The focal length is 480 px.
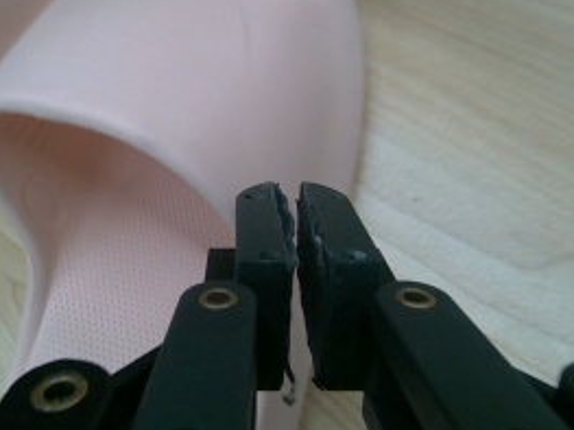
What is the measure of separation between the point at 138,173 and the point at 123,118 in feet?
0.291

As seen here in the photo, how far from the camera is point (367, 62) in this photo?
0.591 feet

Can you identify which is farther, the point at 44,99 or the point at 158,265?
the point at 158,265

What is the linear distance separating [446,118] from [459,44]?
0.099ft

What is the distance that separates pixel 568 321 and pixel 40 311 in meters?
0.176

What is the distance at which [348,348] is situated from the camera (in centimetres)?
7.9

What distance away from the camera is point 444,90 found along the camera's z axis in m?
0.171

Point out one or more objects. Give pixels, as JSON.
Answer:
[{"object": "strap", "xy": [204, 57]}]

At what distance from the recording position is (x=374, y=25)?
18.4 centimetres

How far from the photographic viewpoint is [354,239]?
0.082 meters

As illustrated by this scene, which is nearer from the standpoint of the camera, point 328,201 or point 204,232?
point 328,201

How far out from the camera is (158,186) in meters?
0.171

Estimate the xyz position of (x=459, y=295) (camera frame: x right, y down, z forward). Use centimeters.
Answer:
(5.3, 2.5, 15.1)

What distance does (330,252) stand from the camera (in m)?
0.078

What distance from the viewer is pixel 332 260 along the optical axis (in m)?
0.076

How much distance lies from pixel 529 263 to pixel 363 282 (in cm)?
9.6

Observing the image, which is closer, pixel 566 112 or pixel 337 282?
pixel 337 282

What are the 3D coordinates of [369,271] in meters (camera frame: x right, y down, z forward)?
(0.013, 0.009, 0.076)
